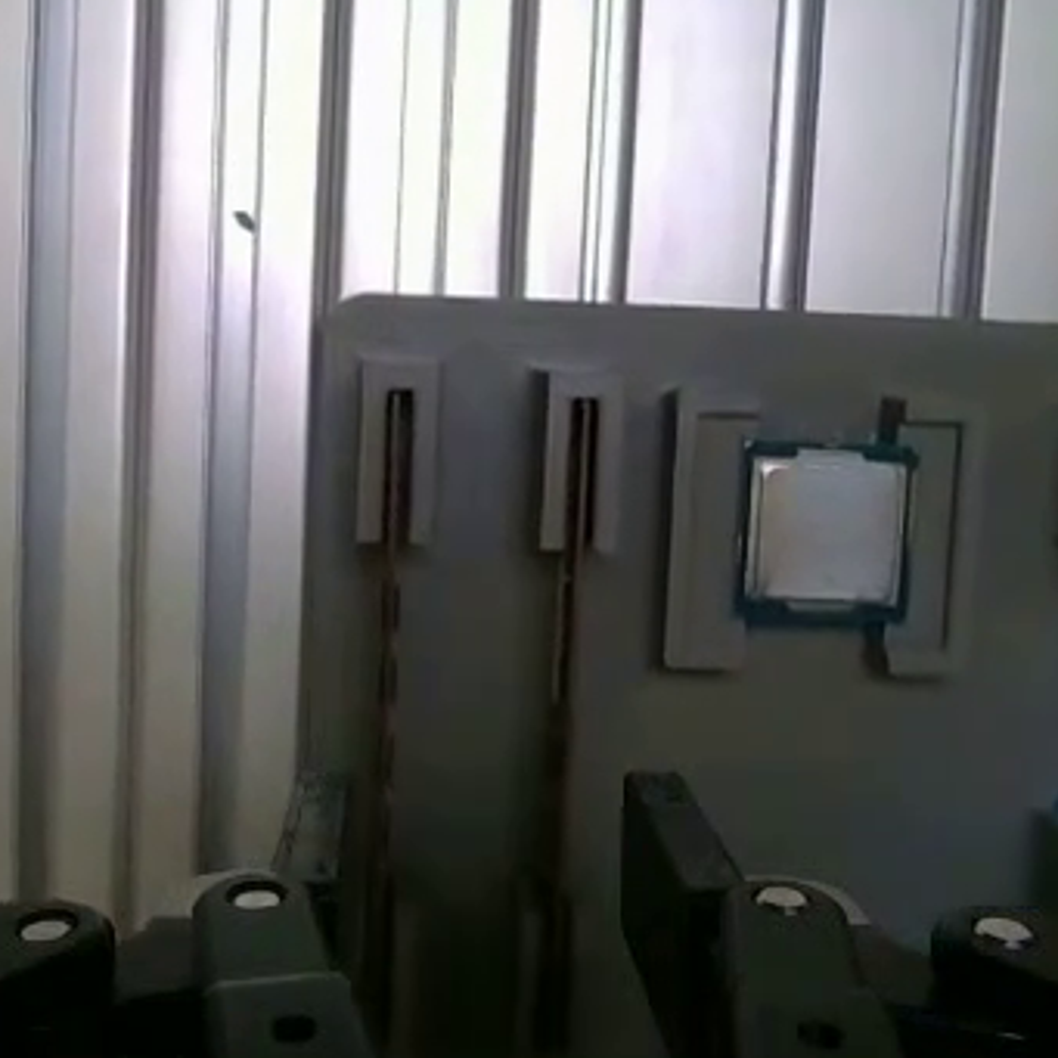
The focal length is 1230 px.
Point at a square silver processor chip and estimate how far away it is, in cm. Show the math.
Position in the image: (823, 507)
Endpoints: (822, 622), (831, 448)
Size in pixels = sqrt((831 - 822)**2 + (622 - 448)**2) = 174 px
Real size ~ 3.6 cm
Depth = focal length * real size / size in pixels = 1230 * 3.6 / 174 = 25.4 cm
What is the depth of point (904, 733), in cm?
26.6
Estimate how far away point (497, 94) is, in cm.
26.2
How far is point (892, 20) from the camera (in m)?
0.261
